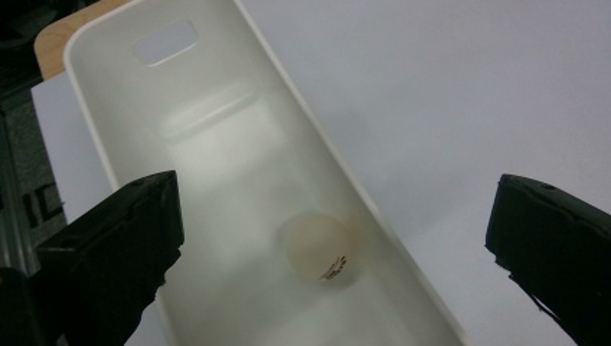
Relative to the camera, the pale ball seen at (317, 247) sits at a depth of 20.5 centimeters.
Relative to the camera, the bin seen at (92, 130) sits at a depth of 15.1 centimeters.
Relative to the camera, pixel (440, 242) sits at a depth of 20.8 centimeters.
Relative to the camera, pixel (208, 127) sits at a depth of 24.9 centimeters.
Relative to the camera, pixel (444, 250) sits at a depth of 20.6 centimeters.
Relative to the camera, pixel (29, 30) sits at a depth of 120.1 centimeters.
